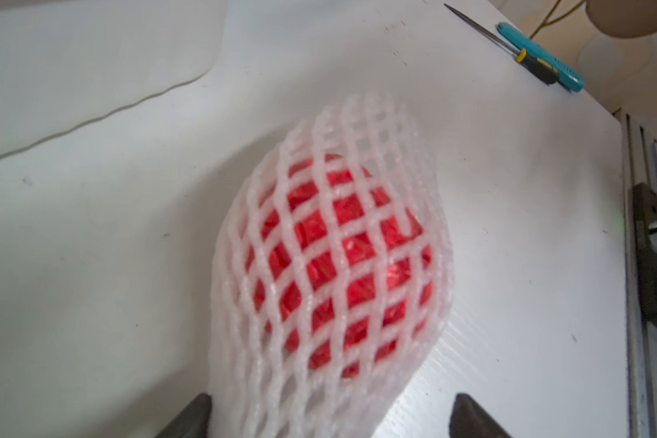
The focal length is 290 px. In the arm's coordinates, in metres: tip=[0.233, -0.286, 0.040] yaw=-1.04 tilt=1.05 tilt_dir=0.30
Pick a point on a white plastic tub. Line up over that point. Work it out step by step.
White plastic tub: at (35, 59)
Going straight down, the gripper lands at: (309, 411)
Offset right in the picture ~ -0.112 m
Offset up in the picture ~ 0.092 m
Picture right, in the arm's axes = (cos(yaw), sin(yaw)) = (cos(-1.04), sin(-1.04)) = (0.506, -0.862)
Picture up, in the arm's axes = (-sin(yaw), cos(yaw)) = (0.862, 0.506)
Move = offset right * picture right + offset up * picture up = -0.112 * (0.506, -0.862) + 0.092 * (0.862, 0.506) = (0.023, 0.143) m
Goal = tip + move = (0.233, -0.286) + (0.023, 0.143) = (0.256, -0.143) m
Distance to move = sqrt(0.023**2 + 0.143**2) = 0.145 m
Lined up before the move (within 0.02 m)? 0.145 >= 0.02, so no
